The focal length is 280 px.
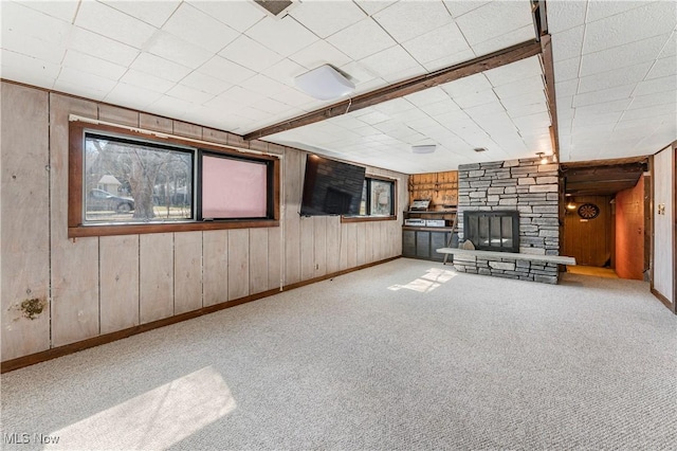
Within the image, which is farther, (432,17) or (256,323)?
(256,323)

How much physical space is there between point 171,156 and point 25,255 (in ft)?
5.14

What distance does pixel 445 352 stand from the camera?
8.25ft

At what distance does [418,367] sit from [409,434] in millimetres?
719

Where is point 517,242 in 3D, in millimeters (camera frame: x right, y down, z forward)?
(3391, 330, 5328)

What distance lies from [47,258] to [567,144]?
6037 millimetres

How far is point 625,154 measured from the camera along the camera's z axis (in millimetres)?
4363

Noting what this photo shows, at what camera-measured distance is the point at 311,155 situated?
14.6ft

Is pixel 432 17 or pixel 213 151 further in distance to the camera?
pixel 213 151

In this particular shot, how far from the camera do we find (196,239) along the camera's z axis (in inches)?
133

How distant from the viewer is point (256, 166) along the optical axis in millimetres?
4148

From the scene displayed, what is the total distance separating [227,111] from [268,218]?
1.74 meters

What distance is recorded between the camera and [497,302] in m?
3.89

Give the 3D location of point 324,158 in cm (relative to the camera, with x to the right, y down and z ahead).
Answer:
(-23, -106, 445)

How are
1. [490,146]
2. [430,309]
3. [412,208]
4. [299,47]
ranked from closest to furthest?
[299,47] → [430,309] → [490,146] → [412,208]

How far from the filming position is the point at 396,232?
726 centimetres

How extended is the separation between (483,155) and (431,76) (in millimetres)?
3331

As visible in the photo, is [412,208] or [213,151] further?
[412,208]

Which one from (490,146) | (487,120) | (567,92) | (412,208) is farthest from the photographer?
(412,208)

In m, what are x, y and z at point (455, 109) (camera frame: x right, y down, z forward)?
(1.13, -1.12, 2.73)

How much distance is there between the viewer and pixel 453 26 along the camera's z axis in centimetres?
156

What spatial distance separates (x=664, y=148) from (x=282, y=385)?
577cm

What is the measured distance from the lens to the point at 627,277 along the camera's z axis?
646 centimetres
